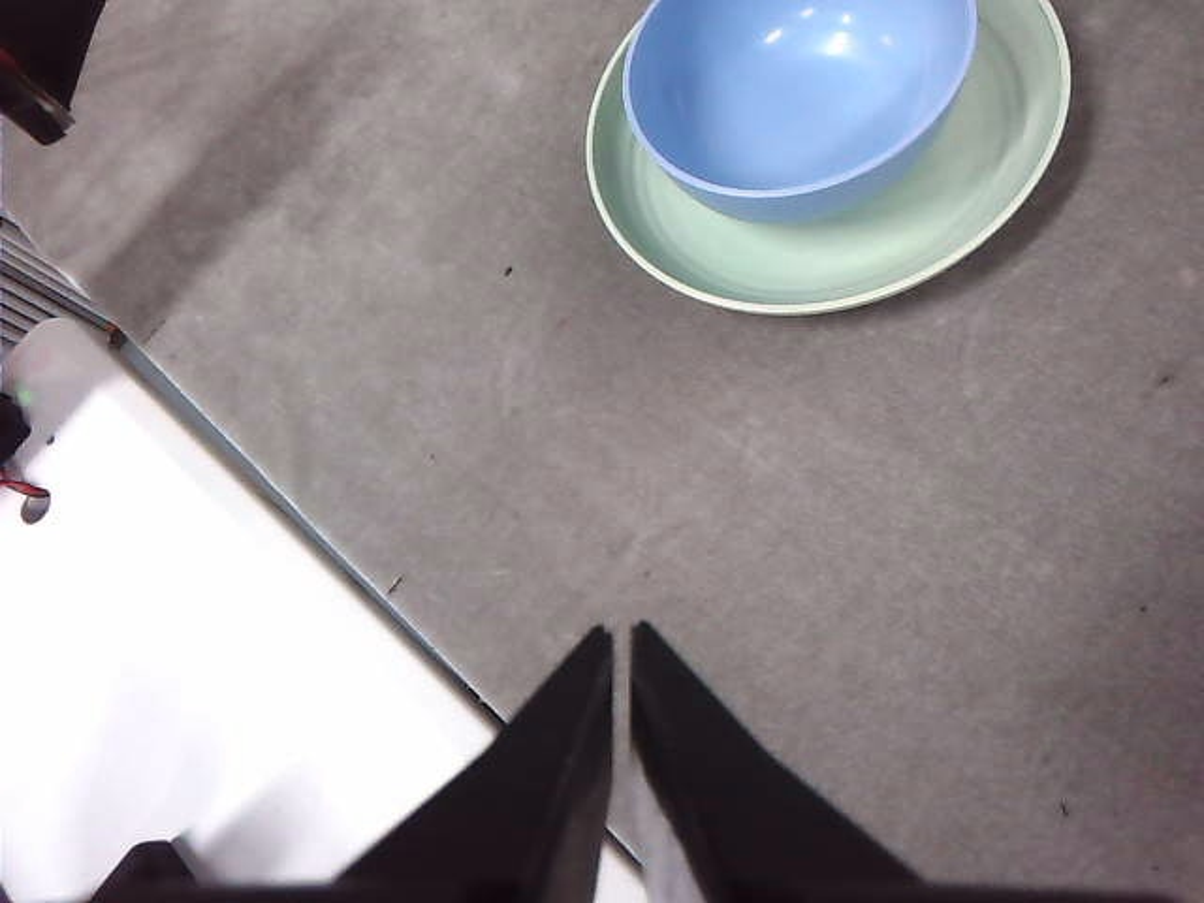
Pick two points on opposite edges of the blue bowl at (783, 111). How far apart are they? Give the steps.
True span: about 12.6 cm
Edge pixels: (627, 110), (947, 110)
Span in the image = 947 - 627 = 320 px
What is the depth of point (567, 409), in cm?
37.5
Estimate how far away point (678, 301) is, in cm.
37.8
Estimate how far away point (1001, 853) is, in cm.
27.4
